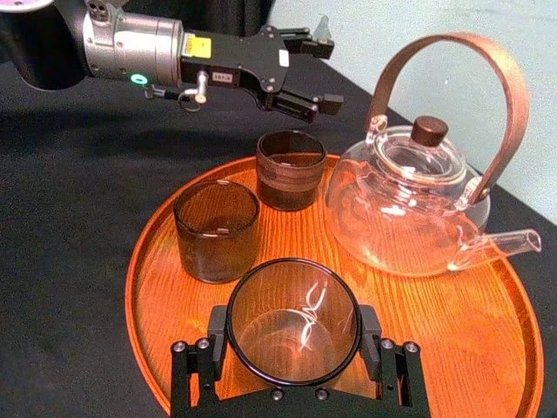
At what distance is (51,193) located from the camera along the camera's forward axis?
0.360m

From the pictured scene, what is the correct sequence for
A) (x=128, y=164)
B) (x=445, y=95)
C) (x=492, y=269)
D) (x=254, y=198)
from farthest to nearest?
(x=445, y=95) > (x=128, y=164) > (x=492, y=269) > (x=254, y=198)

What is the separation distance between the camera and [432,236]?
27.4 cm

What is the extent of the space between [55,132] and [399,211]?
44.4cm

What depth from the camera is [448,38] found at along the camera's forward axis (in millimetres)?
238

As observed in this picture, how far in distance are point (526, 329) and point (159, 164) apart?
1.320ft

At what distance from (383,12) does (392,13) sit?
0.92 inches

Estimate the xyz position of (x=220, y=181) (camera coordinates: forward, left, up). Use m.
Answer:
(0.298, 0.052, 0.028)

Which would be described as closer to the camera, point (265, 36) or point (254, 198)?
point (254, 198)

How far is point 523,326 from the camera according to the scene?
0.275 metres

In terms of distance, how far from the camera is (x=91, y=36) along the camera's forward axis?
28.6 centimetres

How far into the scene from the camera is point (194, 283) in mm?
286

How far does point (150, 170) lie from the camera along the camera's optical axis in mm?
405

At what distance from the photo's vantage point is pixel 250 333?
0.196 meters

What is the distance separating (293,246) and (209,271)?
89 millimetres

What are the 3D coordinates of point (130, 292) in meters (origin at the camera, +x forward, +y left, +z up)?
(0.265, 0.116, -0.060)

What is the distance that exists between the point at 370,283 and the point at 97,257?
0.795ft

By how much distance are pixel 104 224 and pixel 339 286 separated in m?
0.255

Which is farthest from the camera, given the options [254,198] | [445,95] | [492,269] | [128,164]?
[445,95]

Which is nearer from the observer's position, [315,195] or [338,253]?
[338,253]

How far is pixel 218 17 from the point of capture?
90.1cm

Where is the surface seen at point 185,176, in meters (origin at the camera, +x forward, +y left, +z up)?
(0.401, 0.111, 0.045)

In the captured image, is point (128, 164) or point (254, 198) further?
point (128, 164)
